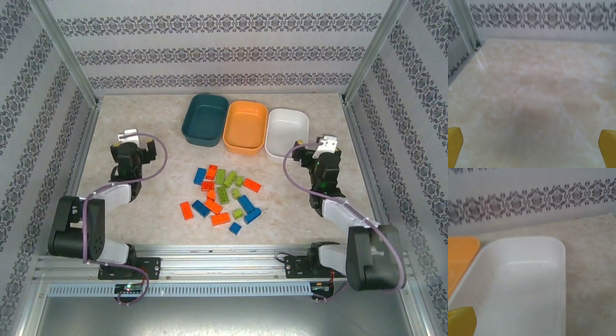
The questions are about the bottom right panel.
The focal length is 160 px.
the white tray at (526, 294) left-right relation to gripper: left
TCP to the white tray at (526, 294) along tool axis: 7 inches
